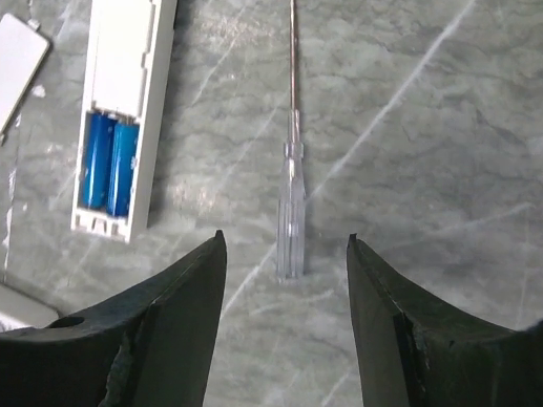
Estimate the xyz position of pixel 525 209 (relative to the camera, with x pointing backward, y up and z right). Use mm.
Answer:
(-192, -3, 124)

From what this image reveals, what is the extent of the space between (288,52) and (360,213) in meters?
0.08

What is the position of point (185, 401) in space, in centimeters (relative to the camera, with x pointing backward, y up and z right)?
(-10.3, -4.9, -2.1)

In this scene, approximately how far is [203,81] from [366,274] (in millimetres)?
132

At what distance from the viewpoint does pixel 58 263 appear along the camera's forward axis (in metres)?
0.23

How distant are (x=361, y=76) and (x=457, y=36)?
0.149ft

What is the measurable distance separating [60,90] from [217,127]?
80mm

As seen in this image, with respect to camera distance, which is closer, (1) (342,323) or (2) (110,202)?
(2) (110,202)

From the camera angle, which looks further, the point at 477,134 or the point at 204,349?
the point at 477,134

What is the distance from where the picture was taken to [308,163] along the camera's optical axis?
0.20 meters

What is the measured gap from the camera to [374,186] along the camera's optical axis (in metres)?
0.20

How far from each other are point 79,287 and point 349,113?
0.17m

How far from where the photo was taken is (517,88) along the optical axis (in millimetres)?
179

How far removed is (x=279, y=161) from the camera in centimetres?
20.2

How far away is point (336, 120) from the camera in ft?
0.64

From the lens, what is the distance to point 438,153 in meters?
0.19

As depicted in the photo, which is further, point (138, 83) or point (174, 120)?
point (174, 120)

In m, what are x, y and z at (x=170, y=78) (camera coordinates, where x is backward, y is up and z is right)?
(-0.199, 0.060, -0.048)

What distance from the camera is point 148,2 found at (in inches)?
6.65

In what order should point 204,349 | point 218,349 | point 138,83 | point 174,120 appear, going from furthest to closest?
1. point 218,349
2. point 174,120
3. point 138,83
4. point 204,349

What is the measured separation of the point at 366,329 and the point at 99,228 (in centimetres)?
14.2

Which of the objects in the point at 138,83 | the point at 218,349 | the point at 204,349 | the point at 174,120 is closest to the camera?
the point at 204,349

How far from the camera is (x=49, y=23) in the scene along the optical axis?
20.0 centimetres
